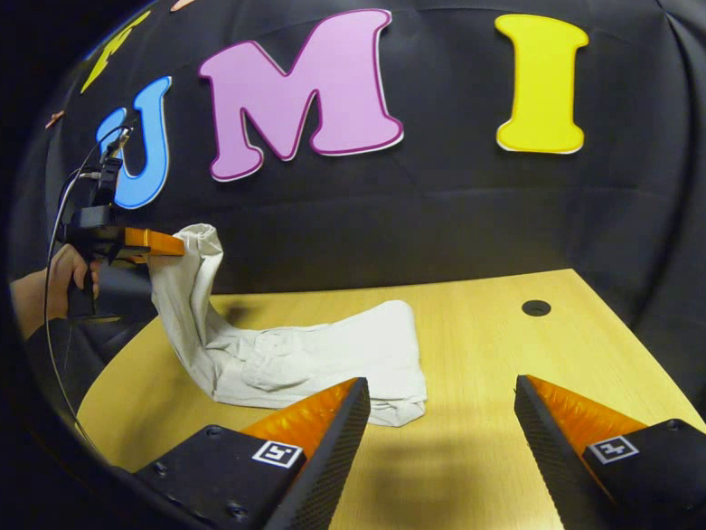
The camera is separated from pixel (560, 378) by twenty-eight centimetres.
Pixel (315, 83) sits thirty-nine centimetres from the camera.
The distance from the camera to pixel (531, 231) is forty-seven centimetres.
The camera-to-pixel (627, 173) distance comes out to thirty-three centimetres.
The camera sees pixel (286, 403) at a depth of thirty-six centimetres.
